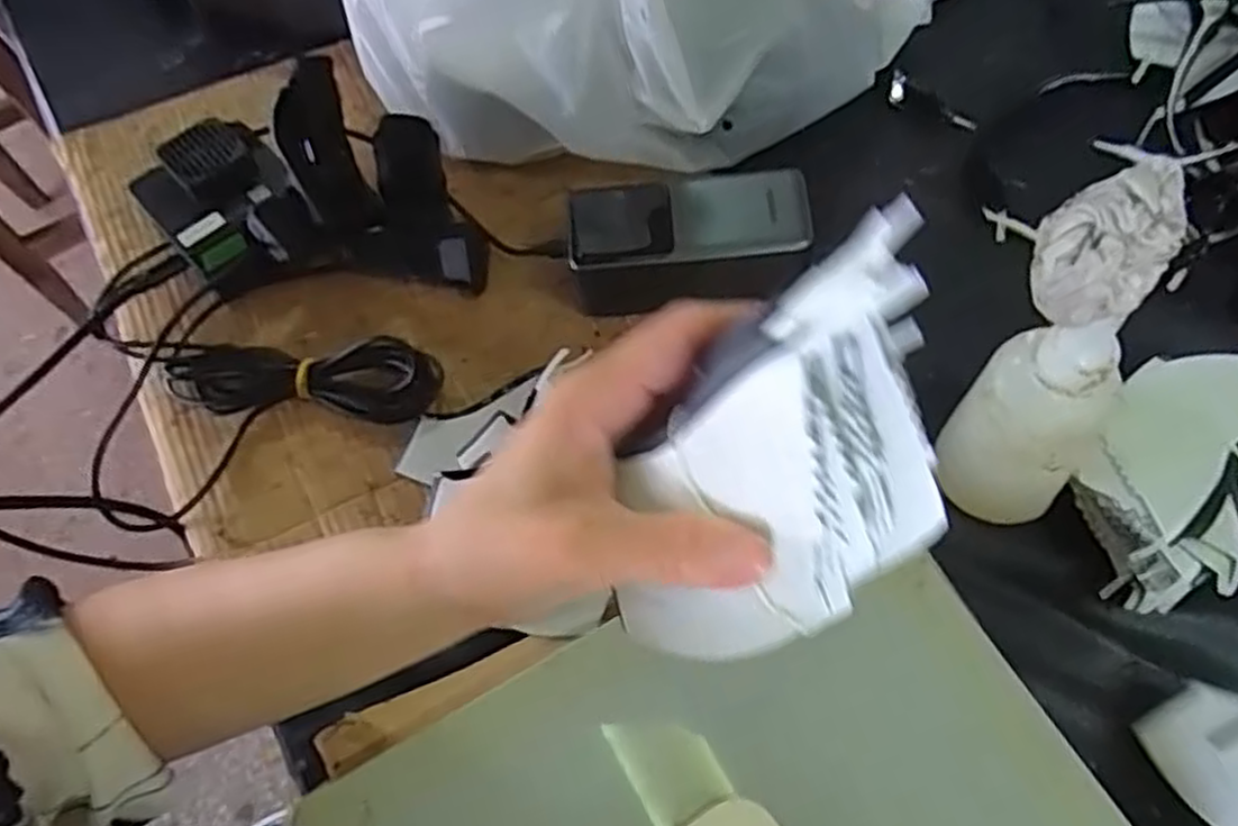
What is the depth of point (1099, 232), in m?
0.263
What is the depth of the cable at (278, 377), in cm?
46.1
